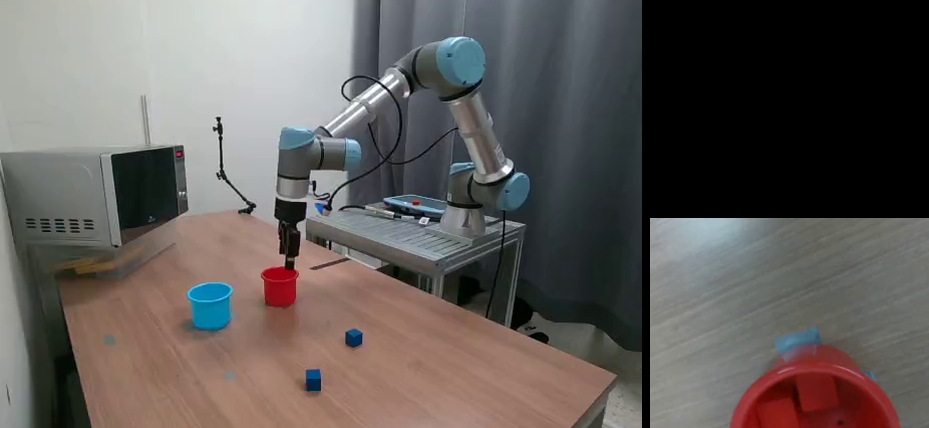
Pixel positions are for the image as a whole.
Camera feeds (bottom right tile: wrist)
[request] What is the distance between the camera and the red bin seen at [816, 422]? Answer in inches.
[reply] 10.1 in
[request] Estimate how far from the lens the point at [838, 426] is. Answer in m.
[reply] 0.256 m
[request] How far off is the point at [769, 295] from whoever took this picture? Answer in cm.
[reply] 24.8 cm
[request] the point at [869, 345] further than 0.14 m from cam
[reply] Yes
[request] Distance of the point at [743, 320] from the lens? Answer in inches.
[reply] 10.0 in
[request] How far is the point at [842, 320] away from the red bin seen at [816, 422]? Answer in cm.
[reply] 8.1 cm
